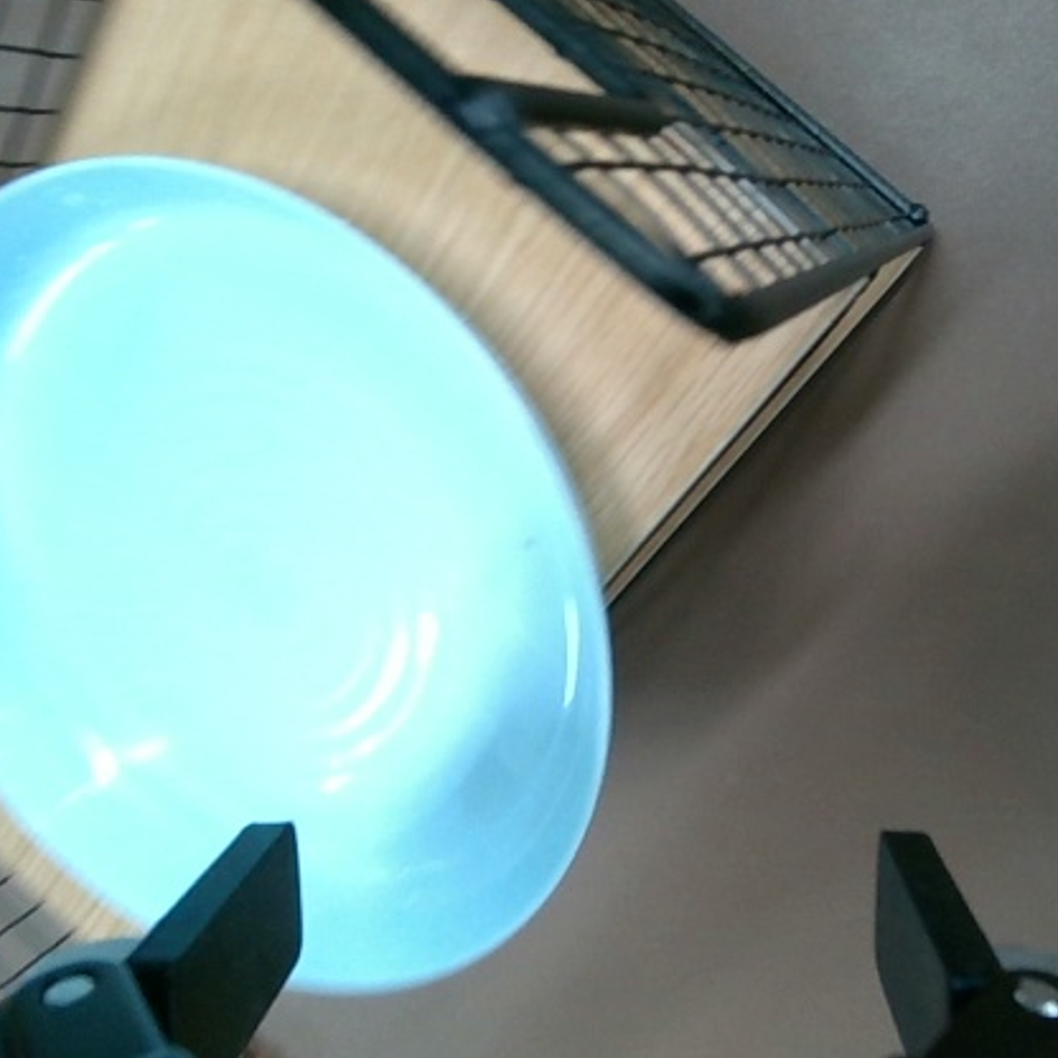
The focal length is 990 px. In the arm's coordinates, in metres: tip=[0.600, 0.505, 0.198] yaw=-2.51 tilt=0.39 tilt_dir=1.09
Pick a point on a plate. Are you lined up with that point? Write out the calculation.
Plate: at (235, 548)
Going straight down, the gripper lands at: (827, 504)
Error right in the picture ≈ -0.103 m
Error up in the picture ≈ 0.031 m (measured in the arm's xy plane; from this camera angle, the point appears below the landing spot)
Picture right, in the arm's axes = (cos(yaw), sin(yaw)) = (cos(-2.51), sin(-2.51)) = (-0.807, -0.590)
Picture up, in the arm's axes = (-sin(yaw), cos(yaw)) = (0.590, -0.807)
Move = error right × picture right + error up × picture up = -0.103 × (-0.807, -0.590) + 0.031 × (0.590, -0.807) = (0.101, 0.036) m
Target = tip + move = (0.600, 0.505) + (0.101, 0.036) = (0.701, 0.541) m
Distance to move = √(0.101² + 0.036²) = 0.107 m
Lined up (within 0.02 m)? 0.107 ≥ 0.02, so no
